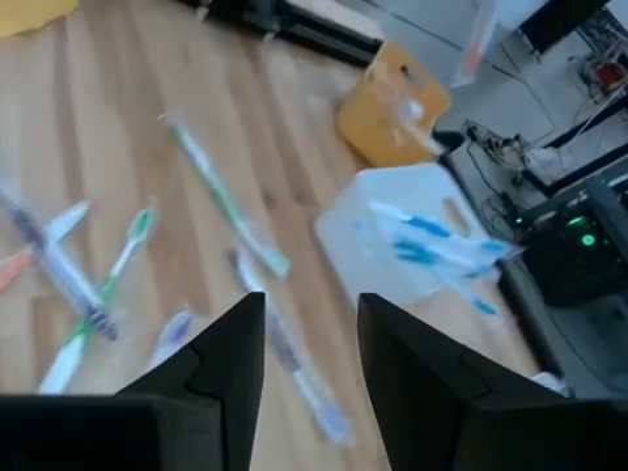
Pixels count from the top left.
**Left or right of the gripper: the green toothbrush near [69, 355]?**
Left

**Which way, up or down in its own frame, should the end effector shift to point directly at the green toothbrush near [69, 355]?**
Down

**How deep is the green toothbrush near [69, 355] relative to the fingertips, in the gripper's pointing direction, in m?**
0.131m

